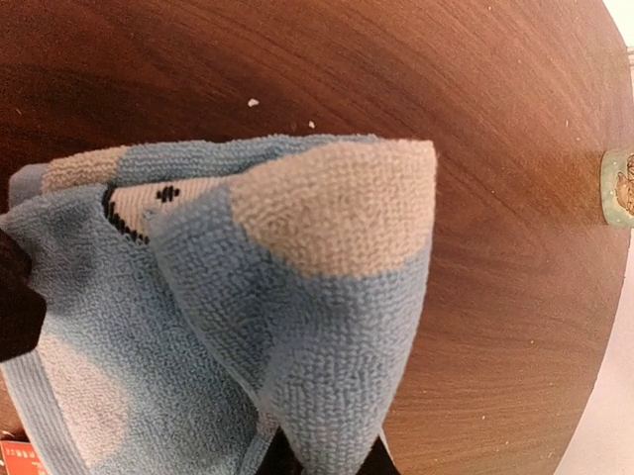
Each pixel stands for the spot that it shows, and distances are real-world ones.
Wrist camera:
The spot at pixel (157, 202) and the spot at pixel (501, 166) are 0.161 m apart.
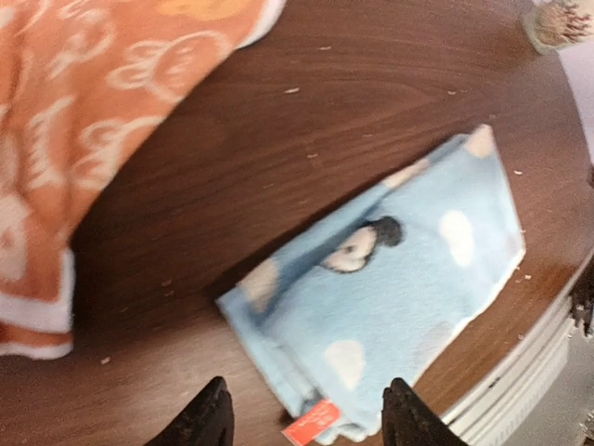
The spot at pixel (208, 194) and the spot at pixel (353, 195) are 0.091 m apart.
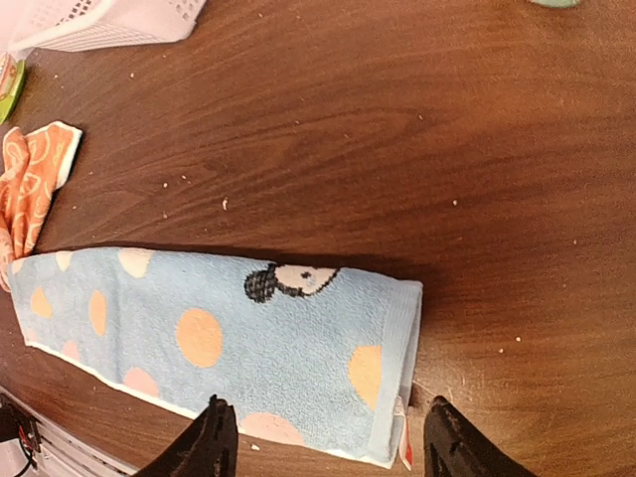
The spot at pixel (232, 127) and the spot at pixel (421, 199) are 0.145 m apart.
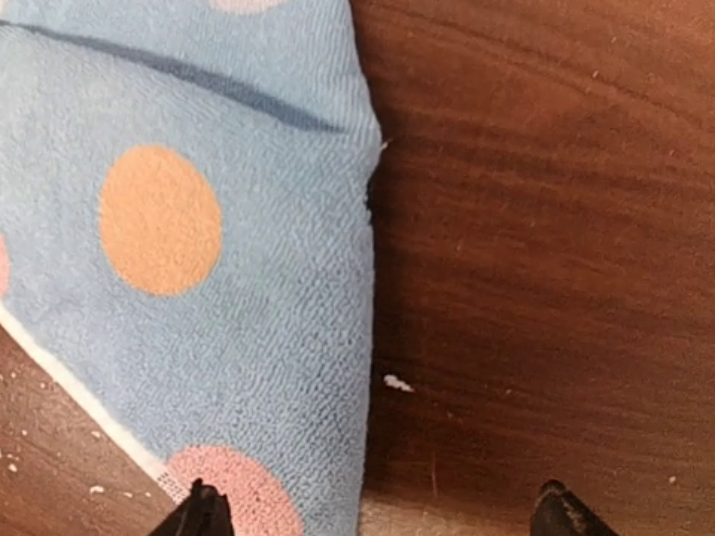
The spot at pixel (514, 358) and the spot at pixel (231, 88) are 0.116 m apart.
